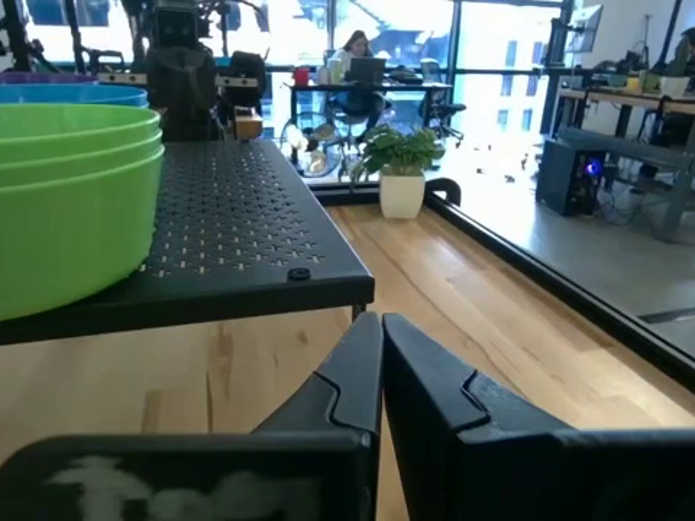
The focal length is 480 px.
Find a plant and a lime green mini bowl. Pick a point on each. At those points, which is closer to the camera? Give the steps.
Plant: at (404, 152), depth ≈ 66.8 cm
Lime green mini bowl: at (3, 252), depth ≈ 13.4 cm
Compare the depths: 13.4 < 66.8
Closer to the camera: lime green mini bowl
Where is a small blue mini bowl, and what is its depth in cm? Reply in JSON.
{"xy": [38, 91], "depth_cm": 30.8}
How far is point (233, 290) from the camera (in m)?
0.175
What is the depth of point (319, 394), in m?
0.068
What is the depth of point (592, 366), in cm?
38.9
